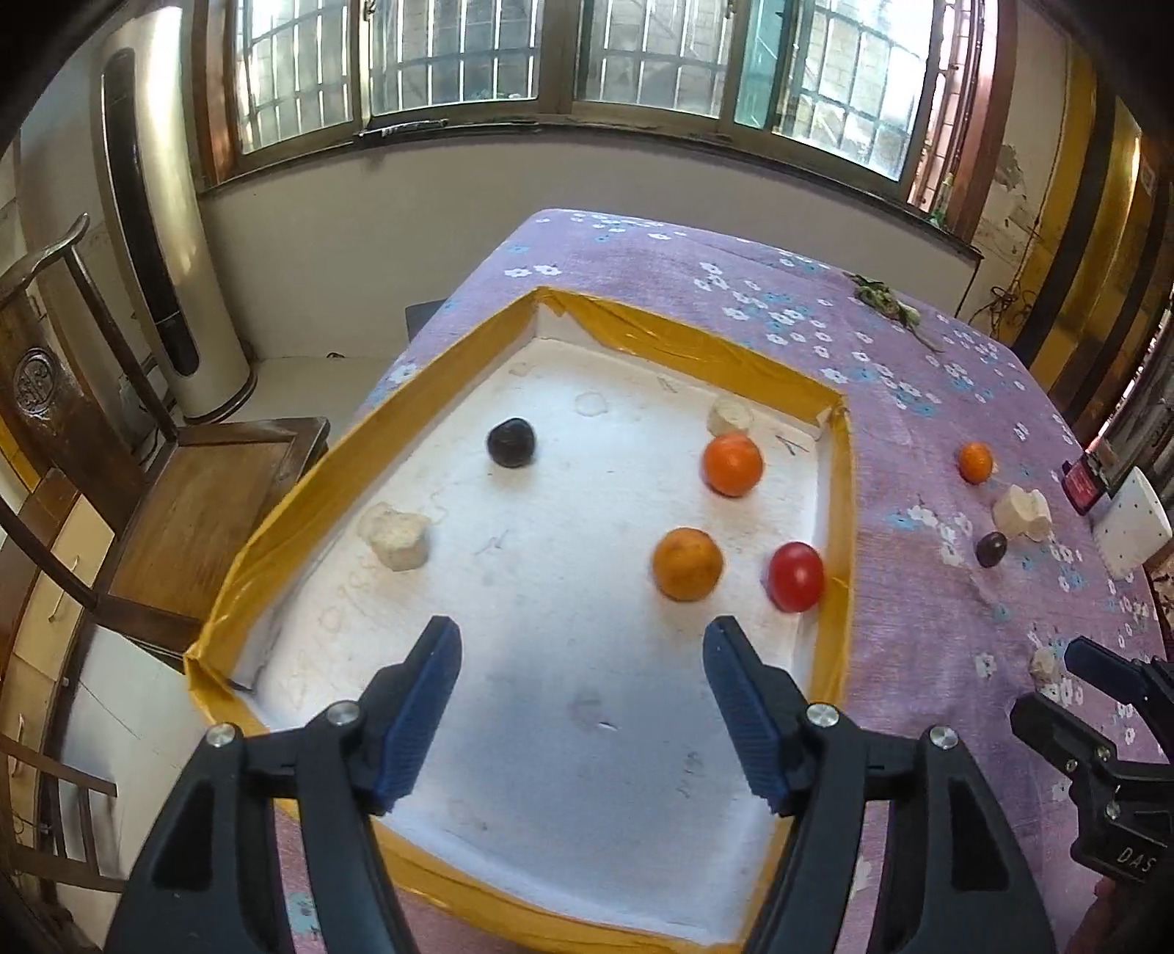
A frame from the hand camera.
> Is the red fruit at (797,568)'s pixel column index in the image lower than the dark fruit at (511,442)'s?
no
> If the camera turned toward the red fruit at (797,568) and badly overshot, from which edge of the view would the red fruit at (797,568) leave, right or left?
left
